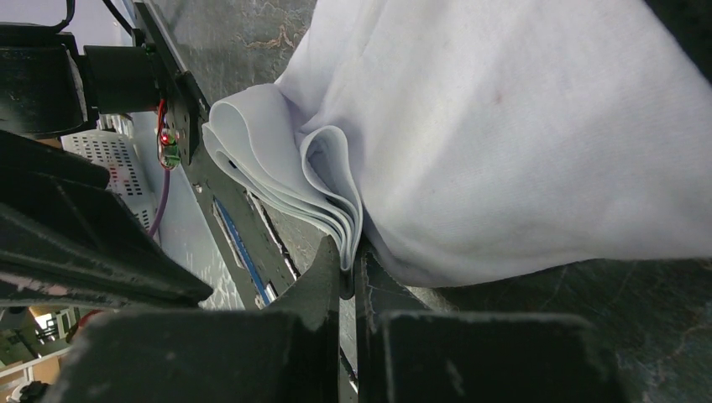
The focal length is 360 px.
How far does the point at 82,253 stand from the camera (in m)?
0.11

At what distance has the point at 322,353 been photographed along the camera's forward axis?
0.05 meters

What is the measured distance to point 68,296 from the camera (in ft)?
0.37

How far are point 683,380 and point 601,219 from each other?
0.133 ft

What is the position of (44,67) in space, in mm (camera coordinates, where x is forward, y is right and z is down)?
(284, -244, -107)

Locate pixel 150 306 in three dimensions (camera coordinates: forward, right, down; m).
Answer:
(0.121, -0.068, 0.035)

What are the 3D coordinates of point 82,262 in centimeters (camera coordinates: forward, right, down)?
(11.3, -8.6, 1.9)

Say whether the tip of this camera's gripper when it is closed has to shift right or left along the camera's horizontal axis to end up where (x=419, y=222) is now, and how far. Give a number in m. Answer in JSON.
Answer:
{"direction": "right", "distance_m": 0.019}

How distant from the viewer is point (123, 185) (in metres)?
0.61

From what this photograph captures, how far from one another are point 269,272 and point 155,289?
13.9cm

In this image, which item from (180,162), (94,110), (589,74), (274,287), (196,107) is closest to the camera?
(589,74)

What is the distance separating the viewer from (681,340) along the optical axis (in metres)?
0.07

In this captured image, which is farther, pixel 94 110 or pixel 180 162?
pixel 180 162

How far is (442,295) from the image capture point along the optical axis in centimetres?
12.7

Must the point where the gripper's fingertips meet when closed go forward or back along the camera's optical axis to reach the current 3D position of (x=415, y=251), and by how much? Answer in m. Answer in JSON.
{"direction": "back", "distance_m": 0.042}

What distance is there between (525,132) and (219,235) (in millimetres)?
308

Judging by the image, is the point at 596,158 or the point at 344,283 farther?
the point at 344,283

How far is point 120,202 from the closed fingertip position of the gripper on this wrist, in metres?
0.10

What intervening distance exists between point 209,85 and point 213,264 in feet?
0.62

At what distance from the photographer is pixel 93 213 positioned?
0.15 metres

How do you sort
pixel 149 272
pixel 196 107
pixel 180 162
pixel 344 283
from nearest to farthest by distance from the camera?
pixel 344 283 → pixel 149 272 → pixel 196 107 → pixel 180 162

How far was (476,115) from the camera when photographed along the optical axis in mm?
77

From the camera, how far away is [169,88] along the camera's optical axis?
0.34 m

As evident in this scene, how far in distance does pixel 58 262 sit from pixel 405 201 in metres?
0.11

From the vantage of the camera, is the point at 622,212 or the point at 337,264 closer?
the point at 622,212

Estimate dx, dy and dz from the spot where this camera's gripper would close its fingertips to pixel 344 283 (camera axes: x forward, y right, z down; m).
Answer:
(-0.054, -0.001, 0.004)
